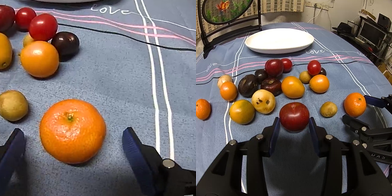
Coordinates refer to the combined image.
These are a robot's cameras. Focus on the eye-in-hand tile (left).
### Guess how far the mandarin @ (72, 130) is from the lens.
0.098 m

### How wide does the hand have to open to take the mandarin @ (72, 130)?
0.043 m

